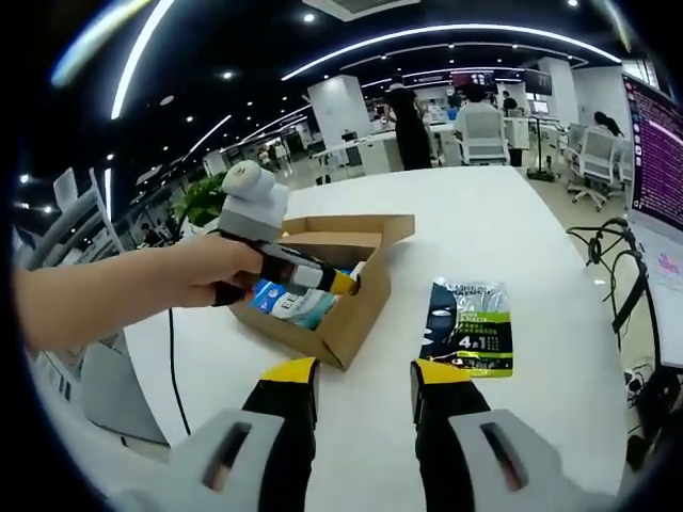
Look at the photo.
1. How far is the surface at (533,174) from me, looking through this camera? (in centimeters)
228.2 centimeters
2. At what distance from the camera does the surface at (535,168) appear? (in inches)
95.0 inches
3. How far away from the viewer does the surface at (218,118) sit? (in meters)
3.616 meters
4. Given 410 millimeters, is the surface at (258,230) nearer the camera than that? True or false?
true
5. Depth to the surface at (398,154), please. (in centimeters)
304.5 centimeters
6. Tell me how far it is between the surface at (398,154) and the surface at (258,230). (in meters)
3.315 meters
